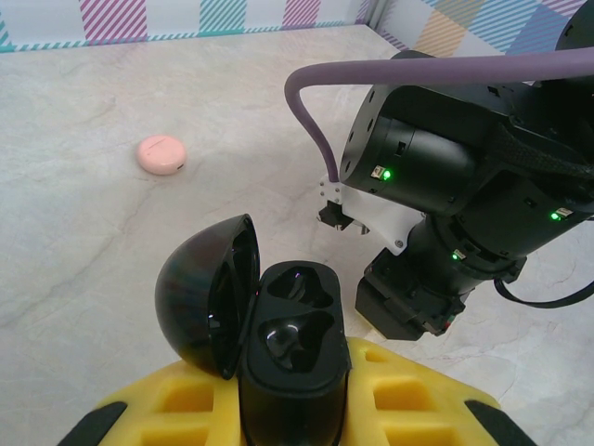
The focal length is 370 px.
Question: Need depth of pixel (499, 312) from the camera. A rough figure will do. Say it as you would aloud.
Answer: Three hundred seventy-six millimetres.

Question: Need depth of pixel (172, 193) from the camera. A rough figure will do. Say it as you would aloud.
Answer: Three hundred sixty-seven millimetres.

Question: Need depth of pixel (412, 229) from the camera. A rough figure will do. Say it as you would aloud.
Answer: Two hundred sixty-two millimetres.

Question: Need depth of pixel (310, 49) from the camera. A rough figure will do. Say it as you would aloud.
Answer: Six hundred forty-four millimetres.

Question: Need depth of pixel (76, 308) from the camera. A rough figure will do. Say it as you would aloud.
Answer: Two hundred seventy-six millimetres.

